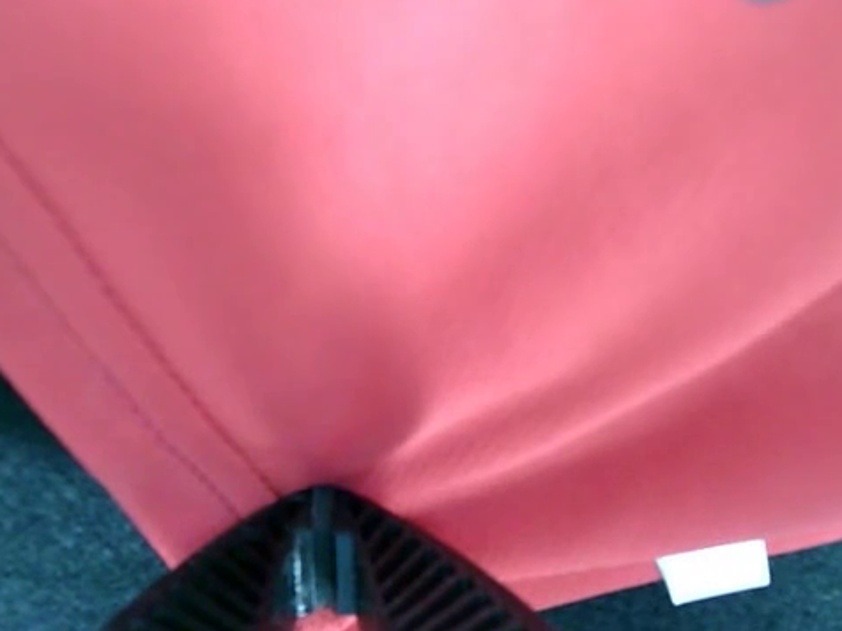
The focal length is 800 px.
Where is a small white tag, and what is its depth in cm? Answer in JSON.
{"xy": [717, 571], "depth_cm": 13.9}
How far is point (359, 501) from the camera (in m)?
0.128
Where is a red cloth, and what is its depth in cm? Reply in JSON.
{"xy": [595, 273], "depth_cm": 11.3}
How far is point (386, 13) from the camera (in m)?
0.096
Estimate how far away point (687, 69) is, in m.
0.099
